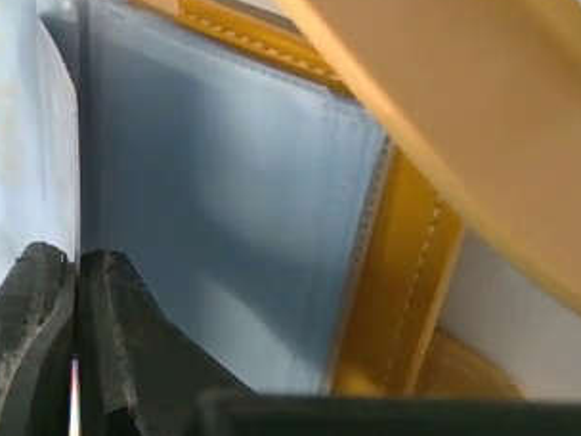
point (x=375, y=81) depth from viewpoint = 83 millimeters.
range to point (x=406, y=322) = 143 millimeters.
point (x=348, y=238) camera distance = 142 millimeters.
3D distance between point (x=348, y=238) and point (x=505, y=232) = 62 millimeters.
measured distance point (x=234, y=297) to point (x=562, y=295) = 90 millimeters.
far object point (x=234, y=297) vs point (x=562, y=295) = Point (x=234, y=297).
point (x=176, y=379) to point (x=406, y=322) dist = 63 millimeters.
